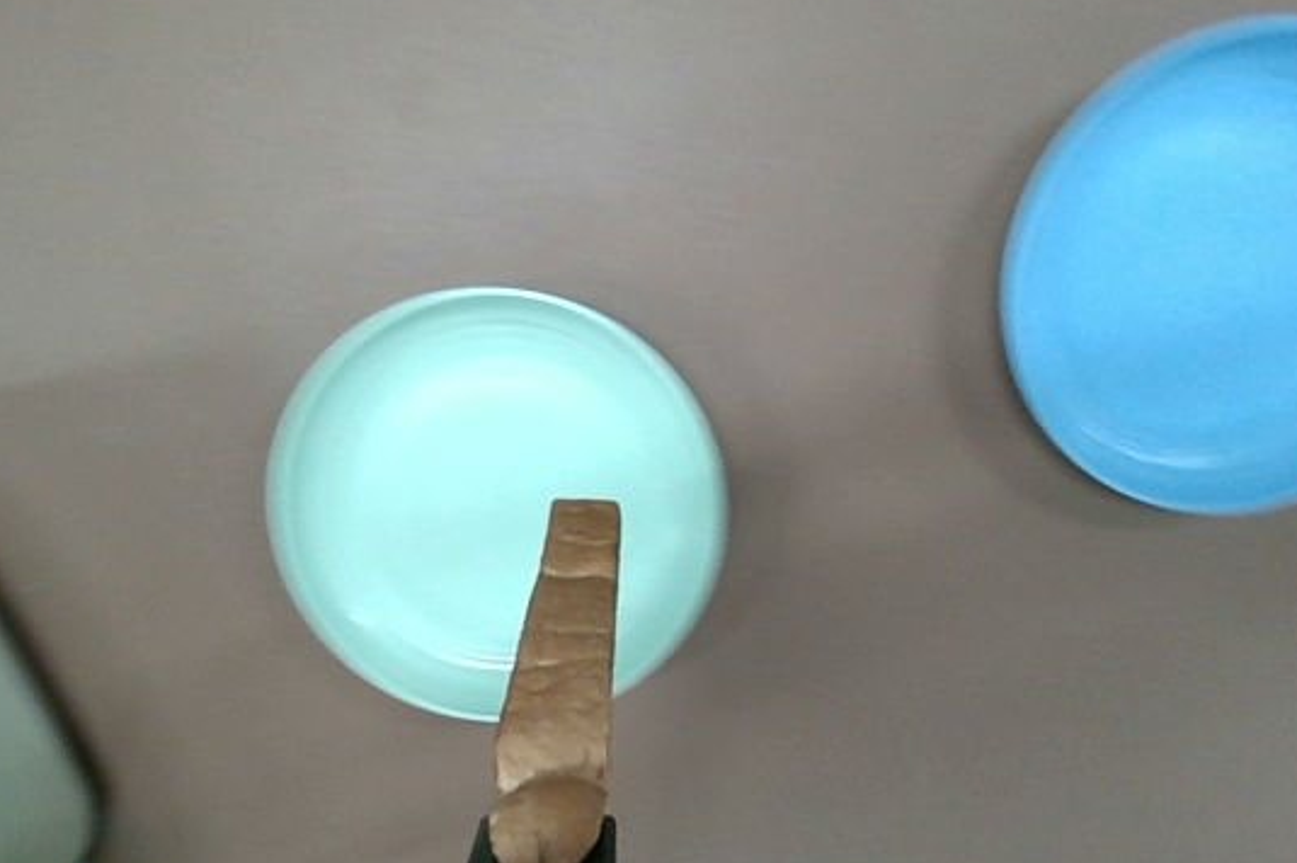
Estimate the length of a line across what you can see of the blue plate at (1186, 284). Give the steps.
True size: about 19.3 cm
Edges: (1186, 37), (1186, 510)
Size in the image = 510 - 37 = 473 px
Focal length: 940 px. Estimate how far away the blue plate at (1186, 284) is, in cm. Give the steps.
Distance from the camera = focal length * true size / size in the image = 940 * 19.3 / 473 = 38.4 cm
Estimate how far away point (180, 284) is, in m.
0.42
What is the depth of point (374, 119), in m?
0.40
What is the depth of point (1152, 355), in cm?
40.7
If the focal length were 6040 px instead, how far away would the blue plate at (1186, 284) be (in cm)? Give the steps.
Distance from the camera = focal length * true size / size in the image = 6040 * 19.3 / 473 = 246.5 cm
